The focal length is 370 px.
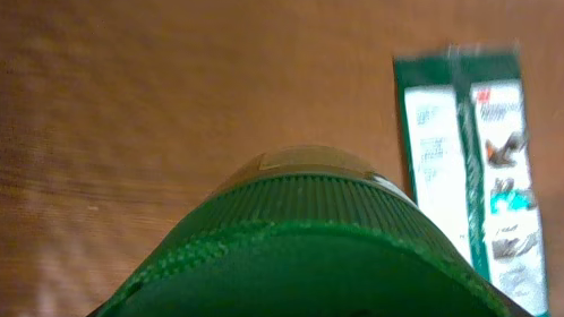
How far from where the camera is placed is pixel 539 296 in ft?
1.212

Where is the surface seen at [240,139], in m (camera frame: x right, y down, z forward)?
(-0.041, -0.019, 0.376)

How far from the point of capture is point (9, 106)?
1.210 feet

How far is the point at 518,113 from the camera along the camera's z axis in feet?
1.211

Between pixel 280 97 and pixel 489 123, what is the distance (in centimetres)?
22.0

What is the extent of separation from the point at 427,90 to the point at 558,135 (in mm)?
164

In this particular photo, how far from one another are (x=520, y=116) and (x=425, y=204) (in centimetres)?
14.1

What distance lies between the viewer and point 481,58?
0.384m

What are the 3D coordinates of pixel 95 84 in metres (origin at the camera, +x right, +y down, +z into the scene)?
(-0.182, -0.073, 0.373)

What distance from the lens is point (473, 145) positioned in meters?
0.365

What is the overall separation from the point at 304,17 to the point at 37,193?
12.36 inches

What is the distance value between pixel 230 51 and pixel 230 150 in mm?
101

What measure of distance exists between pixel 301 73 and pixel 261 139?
3.21 inches

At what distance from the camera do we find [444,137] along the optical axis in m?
0.368

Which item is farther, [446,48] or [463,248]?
[446,48]

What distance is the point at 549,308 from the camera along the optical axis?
1.246 ft

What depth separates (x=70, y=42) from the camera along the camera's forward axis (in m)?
0.373

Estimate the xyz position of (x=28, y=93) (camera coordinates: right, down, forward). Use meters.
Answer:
(-0.244, -0.063, 0.370)

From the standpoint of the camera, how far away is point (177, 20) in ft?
1.240
